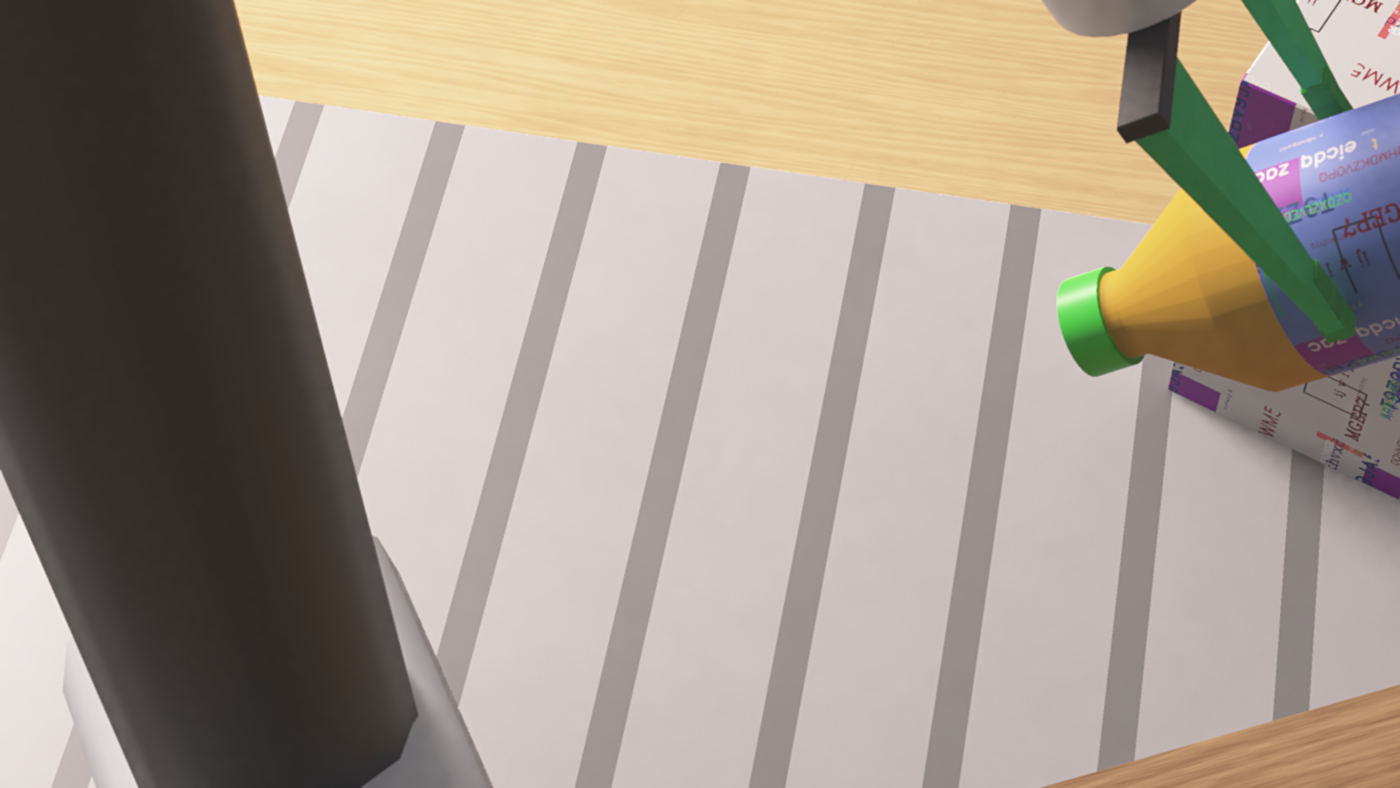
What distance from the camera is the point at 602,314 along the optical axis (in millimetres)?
1082

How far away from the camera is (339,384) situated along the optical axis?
1061mm

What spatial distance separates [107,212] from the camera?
55.5 cm

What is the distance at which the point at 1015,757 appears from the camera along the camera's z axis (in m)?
0.972

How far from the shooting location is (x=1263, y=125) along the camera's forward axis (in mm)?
943

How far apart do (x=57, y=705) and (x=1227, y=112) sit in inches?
47.08

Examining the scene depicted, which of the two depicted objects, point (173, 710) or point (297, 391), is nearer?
point (297, 391)

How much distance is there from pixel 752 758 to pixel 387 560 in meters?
0.187

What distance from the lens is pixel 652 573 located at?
101.4cm

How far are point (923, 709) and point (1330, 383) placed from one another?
0.595 feet

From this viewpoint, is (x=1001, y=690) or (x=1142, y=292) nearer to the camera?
(x=1142, y=292)

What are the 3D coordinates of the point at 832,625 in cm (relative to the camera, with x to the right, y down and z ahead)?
(4.5, 7.9, 100.2)

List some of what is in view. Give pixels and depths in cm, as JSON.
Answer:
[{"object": "bottle", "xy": [1230, 297], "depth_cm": 80.6}]

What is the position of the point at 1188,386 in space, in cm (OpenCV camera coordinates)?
(17.5, -0.3, 105.7)

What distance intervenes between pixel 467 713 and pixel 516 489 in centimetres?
9.2

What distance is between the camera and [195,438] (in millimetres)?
619

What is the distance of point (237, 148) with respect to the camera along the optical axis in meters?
0.574

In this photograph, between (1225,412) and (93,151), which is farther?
(1225,412)
